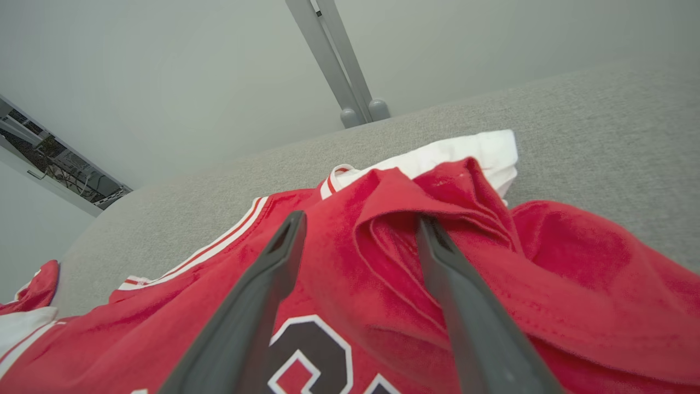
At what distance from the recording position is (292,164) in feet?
0.974

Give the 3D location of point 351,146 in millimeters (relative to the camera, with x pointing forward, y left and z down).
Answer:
(279, -2, -51)

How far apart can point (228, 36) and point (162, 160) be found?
1.785 feet

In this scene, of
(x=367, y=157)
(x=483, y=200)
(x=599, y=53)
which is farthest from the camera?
(x=599, y=53)

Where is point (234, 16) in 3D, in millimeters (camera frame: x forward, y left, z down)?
(502, 219, -341)

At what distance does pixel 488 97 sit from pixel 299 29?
40.4 centimetres

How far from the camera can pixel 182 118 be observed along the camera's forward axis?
0.721m

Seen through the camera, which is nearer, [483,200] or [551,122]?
[483,200]

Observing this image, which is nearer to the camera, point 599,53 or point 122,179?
point 599,53

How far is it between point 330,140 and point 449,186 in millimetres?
218

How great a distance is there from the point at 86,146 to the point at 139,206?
0.781 meters

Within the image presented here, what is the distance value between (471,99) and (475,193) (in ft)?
0.624

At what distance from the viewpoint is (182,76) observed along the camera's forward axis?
61.9 centimetres

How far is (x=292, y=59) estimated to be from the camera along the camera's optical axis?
1.800 feet

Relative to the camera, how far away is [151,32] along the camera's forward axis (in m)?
0.549

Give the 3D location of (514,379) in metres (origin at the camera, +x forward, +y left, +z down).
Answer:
(0.052, -0.032, 0.036)

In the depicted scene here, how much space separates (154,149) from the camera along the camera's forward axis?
0.838 m

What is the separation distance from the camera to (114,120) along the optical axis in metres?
0.769

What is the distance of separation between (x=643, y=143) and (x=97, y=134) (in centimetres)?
120.3

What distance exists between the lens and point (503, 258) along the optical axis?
0.092 m

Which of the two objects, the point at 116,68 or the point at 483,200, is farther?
the point at 116,68

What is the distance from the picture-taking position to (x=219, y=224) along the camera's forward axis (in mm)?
271

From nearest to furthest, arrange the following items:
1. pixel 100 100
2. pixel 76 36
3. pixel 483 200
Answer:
1. pixel 483 200
2. pixel 76 36
3. pixel 100 100
